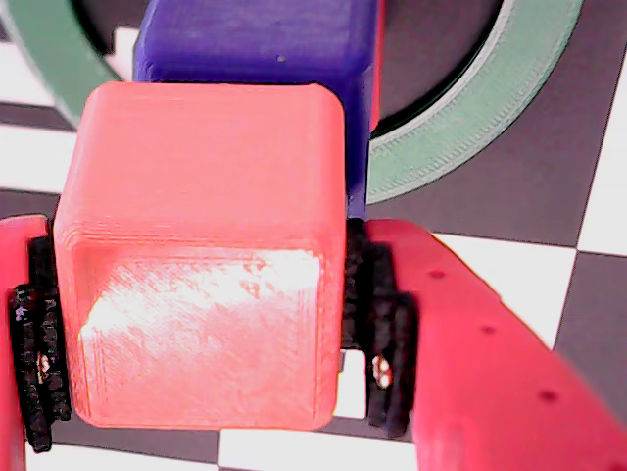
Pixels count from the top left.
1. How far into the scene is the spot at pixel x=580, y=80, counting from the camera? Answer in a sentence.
The range from the camera to the spot at pixel x=580, y=80 is 95 mm.
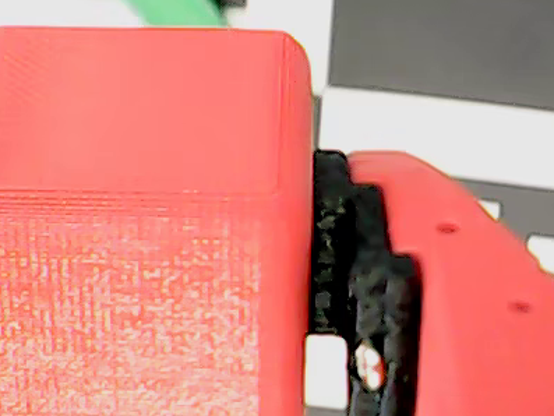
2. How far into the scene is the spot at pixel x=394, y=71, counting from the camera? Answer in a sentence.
The range from the camera to the spot at pixel x=394, y=71 is 165 mm.
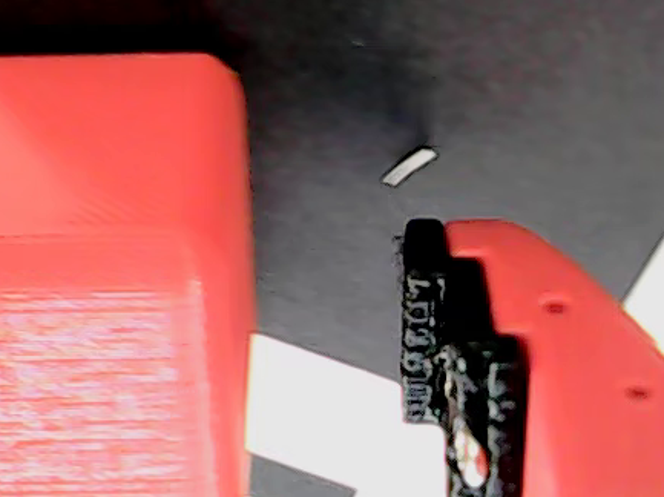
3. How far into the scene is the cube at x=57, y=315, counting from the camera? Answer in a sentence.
The range from the camera to the cube at x=57, y=315 is 46 mm.
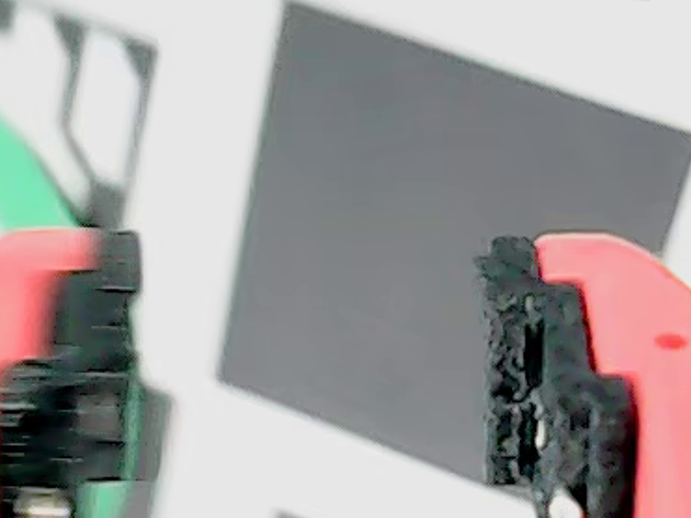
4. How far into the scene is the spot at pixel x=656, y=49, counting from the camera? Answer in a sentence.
The range from the camera to the spot at pixel x=656, y=49 is 189 mm.
